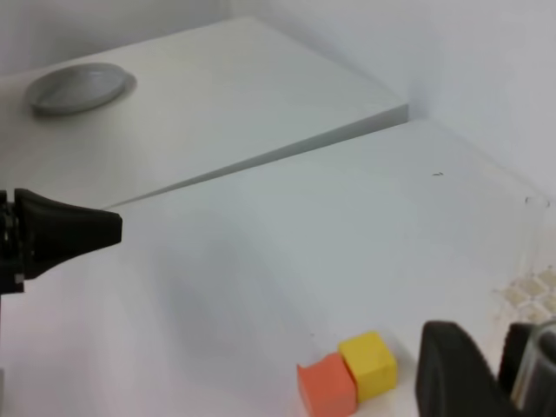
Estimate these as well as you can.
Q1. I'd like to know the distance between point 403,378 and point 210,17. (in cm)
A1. roughly 111.9 cm

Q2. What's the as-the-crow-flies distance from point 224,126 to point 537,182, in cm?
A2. roughly 44.7 cm

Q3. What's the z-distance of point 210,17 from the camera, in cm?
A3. roughly 132.5 cm

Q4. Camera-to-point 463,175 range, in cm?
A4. roughly 66.0 cm

